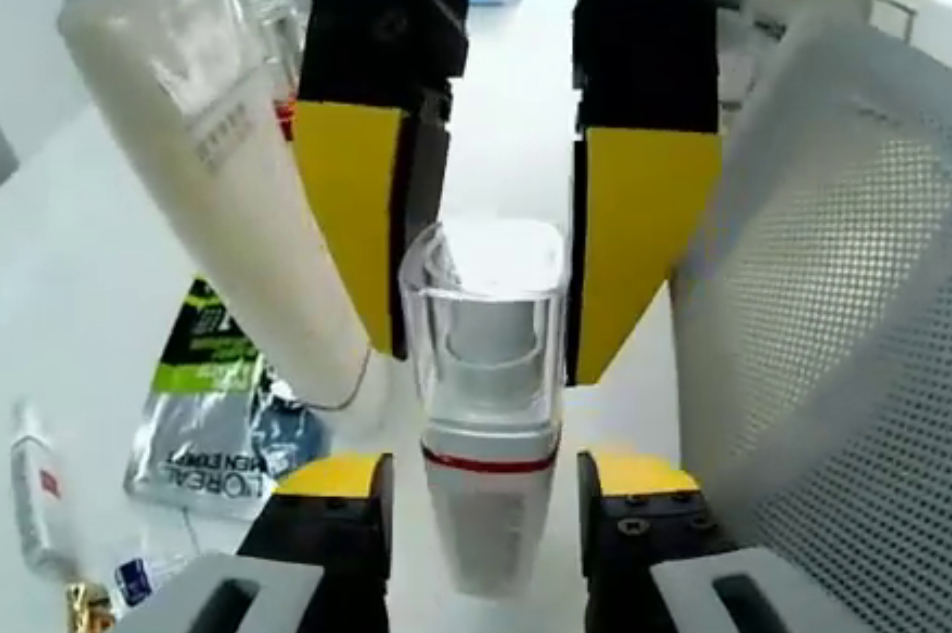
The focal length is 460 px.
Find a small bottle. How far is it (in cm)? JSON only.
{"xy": [482, 282], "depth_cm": 7.7}
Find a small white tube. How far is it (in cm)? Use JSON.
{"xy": [159, 44], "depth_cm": 7.3}
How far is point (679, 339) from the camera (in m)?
0.211
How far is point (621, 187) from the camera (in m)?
0.063
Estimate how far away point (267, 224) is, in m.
0.113
